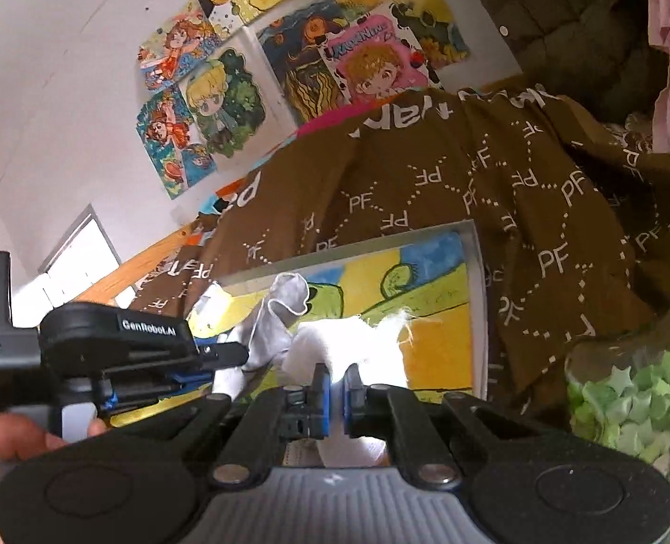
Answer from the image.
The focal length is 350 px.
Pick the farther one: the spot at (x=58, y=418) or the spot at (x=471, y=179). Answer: the spot at (x=471, y=179)
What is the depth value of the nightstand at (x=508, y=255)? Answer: not visible
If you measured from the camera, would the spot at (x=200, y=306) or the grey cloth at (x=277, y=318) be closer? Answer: the grey cloth at (x=277, y=318)
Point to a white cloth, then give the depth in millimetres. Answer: (x=353, y=346), 142 mm
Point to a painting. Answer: (x=430, y=280)
